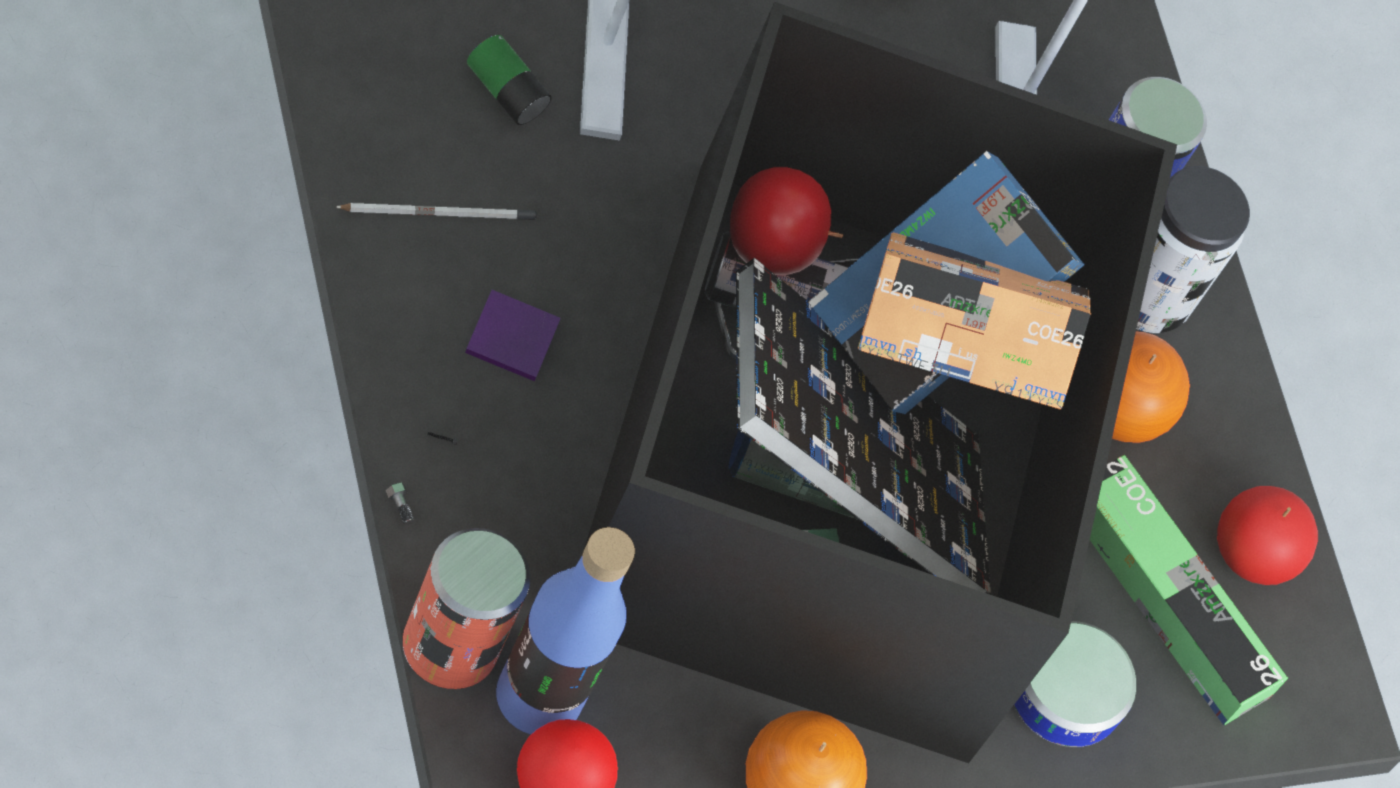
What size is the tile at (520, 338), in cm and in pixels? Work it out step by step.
True span ≈ 5.3 cm
Opposite edges: (478, 321), (547, 349)
Span in pixels = √((547 - 478)² + (349 - 321)²) = 74 px
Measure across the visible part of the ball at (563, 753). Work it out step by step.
True span ≈ 6.2 cm
Opposite edges: (520, 753), (614, 753)
Span in pixels = 614 - 520 = 94 px
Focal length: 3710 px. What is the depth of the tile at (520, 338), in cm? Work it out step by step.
Depth = focal length × true span / span in pixels = 3710 × 5.3 / 74 = 265.7 cm
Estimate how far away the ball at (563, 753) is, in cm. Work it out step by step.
Depth = focal length × true span / span in pixels = 3710 × 6.2 / 94 = 244.7 cm
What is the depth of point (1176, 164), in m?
2.74
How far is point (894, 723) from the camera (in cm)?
255.7
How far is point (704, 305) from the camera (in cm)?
270.2
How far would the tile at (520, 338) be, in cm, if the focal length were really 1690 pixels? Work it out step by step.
Depth = focal length × true span / span in pixels = 1690 × 5.3 / 74 = 121.0 cm
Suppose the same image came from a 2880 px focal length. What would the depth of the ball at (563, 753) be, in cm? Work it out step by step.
Depth = focal length × true span / span in pixels = 2880 × 6.2 / 94 = 190.0 cm
